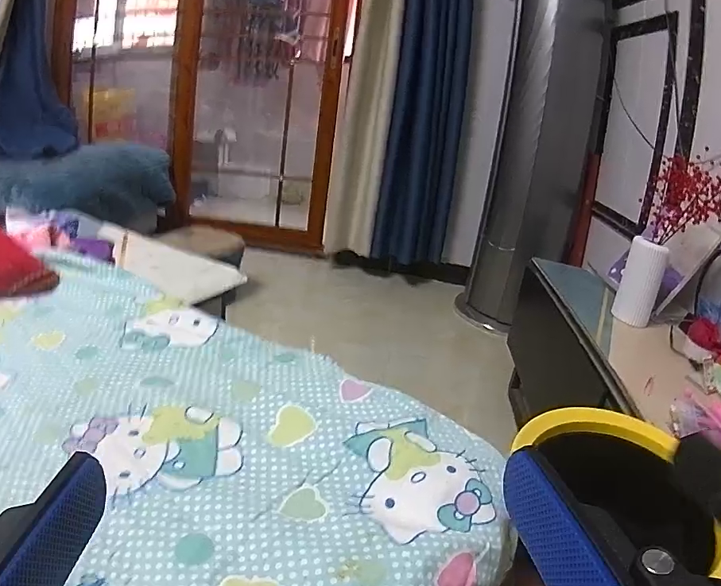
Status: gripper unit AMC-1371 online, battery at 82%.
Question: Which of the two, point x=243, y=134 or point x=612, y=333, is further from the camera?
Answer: point x=243, y=134

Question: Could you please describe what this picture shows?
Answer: A bedroom with a bed covered in a pale blue-green cartoon-cat bedspread, a cabinet with a white vase of red sprigs on the right, and wood-framed glass doors beside blue and cream curtains at the back.

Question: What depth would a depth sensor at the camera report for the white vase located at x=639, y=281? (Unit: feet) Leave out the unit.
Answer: 3.2

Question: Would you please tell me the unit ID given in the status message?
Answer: AMC-1371

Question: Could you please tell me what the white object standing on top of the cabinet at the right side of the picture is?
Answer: It is a white vase holding red sprigs.

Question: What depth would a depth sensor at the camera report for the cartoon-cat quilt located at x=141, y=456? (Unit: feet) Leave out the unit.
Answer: 0.9

